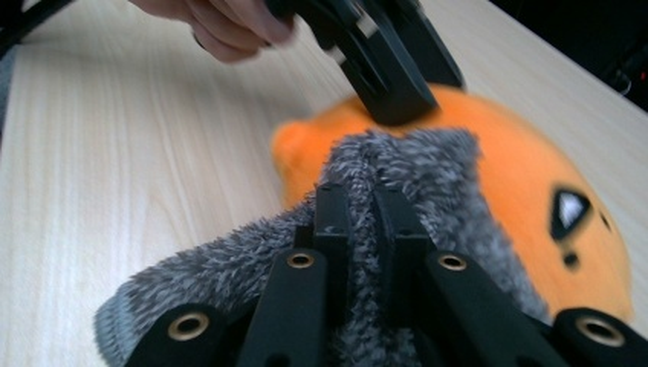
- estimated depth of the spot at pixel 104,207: 7 inches
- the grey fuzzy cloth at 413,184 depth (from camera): 4 inches
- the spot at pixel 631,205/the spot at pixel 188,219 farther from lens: the spot at pixel 631,205
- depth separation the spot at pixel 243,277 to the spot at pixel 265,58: 8 inches
